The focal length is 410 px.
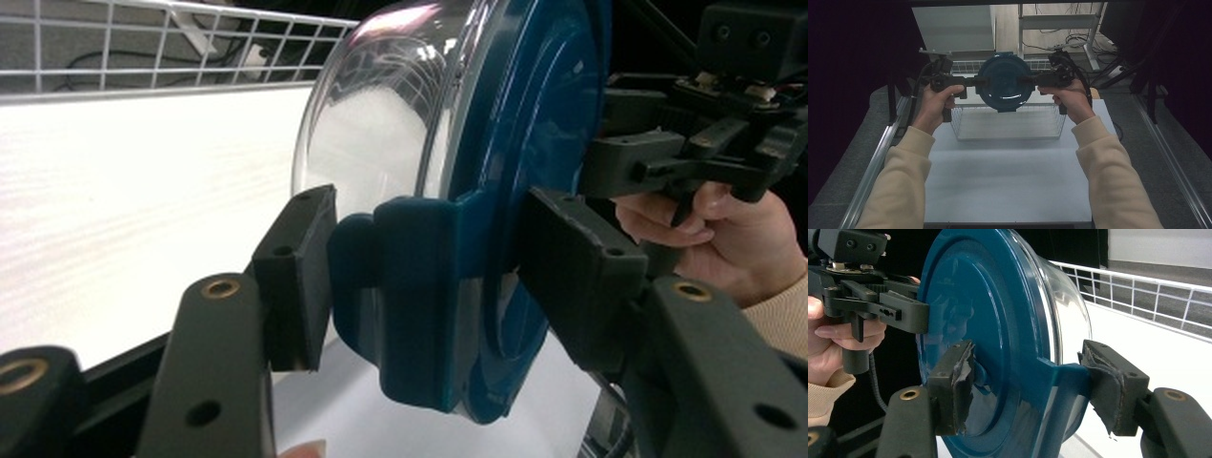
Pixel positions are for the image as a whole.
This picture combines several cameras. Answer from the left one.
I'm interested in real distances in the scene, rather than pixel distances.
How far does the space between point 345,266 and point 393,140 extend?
0.040m

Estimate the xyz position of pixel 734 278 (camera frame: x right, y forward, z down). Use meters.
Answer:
(0.215, 0.264, 0.032)

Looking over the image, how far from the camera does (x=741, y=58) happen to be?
19.6cm

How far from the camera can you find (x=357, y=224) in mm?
99

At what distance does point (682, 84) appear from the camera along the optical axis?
216 millimetres

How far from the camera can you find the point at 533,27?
0.323ft

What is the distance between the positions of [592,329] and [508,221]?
0.033m

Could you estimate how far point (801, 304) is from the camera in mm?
255

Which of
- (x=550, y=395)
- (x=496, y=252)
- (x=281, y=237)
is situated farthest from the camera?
(x=550, y=395)

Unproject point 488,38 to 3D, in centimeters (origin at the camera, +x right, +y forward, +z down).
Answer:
(2.1, 9.8, -4.5)

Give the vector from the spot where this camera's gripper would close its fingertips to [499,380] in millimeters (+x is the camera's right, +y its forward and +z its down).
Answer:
(22, 23, 44)

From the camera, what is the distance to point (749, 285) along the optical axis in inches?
10.36

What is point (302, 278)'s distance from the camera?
0.079 m

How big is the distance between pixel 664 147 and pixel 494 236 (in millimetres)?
104

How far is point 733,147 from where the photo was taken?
0.600 feet

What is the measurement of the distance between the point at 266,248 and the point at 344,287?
0.030 m

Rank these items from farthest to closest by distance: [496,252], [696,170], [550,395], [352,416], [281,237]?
[550,395] > [352,416] > [696,170] > [496,252] > [281,237]

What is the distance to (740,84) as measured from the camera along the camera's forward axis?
7.94 inches

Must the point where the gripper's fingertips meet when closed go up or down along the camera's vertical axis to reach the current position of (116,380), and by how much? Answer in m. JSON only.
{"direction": "down", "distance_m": 0.018}

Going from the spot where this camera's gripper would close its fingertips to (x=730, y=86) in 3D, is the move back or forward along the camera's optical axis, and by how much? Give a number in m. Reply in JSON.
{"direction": "forward", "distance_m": 0.092}

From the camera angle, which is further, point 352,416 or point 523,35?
point 352,416

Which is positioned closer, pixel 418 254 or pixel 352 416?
pixel 418 254

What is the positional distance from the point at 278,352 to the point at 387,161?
61 mm

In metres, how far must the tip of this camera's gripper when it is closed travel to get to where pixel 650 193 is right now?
0.180

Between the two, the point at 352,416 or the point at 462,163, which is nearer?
the point at 462,163

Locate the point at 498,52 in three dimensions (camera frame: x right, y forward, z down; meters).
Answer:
(0.023, 0.096, -0.041)
